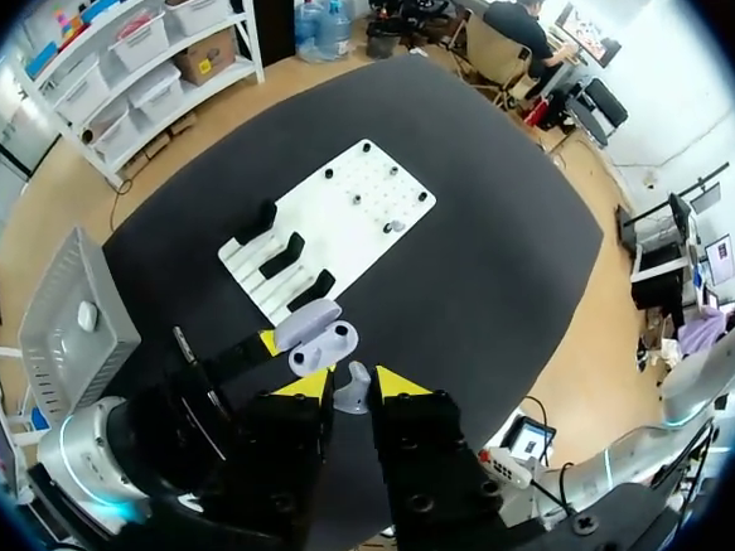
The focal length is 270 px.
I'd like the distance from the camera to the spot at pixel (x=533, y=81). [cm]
111.3
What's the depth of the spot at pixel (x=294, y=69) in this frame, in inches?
53.9
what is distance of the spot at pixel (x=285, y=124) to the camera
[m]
0.396
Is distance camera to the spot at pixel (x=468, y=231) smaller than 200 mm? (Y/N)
N
